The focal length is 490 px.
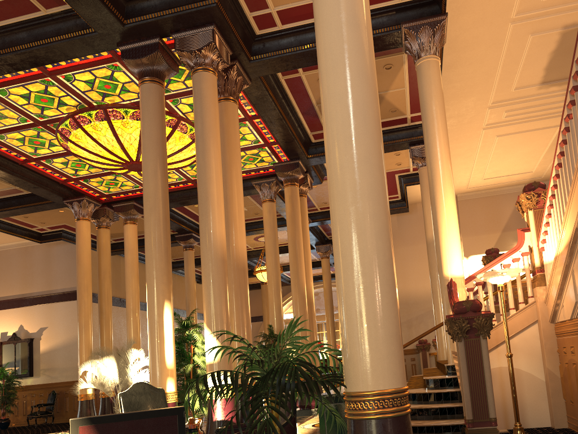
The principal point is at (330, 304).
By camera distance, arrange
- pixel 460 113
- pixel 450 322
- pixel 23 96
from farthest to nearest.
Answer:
pixel 460 113
pixel 23 96
pixel 450 322

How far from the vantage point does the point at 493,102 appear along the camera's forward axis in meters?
10.5

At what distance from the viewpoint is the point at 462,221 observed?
646 inches

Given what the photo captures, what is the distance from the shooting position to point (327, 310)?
64.4 ft

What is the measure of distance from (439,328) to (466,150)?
16.8ft

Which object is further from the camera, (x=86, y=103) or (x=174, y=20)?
(x=86, y=103)

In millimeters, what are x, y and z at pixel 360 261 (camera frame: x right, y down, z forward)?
(176, -233, 2689)

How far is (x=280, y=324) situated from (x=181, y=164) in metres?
4.39

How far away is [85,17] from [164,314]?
4.05 metres

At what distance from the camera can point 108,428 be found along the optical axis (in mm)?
2884

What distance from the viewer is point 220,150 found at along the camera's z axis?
22.8ft

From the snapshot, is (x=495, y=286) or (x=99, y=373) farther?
(x=99, y=373)

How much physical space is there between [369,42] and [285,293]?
26.5 metres

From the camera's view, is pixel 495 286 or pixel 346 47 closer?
pixel 346 47

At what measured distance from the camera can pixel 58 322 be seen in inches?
651

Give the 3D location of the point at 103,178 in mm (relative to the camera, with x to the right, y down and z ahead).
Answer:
(-5617, -3136, 12205)

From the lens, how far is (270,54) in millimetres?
7655

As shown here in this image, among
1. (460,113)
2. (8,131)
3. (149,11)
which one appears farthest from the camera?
(460,113)

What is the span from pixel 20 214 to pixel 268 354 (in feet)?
44.1

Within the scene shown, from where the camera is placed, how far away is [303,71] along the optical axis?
8.60m

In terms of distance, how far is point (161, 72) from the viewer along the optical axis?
718 centimetres

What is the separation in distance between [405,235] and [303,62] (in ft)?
31.9

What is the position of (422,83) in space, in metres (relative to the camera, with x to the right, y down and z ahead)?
(1.34, -3.23, 7.17)
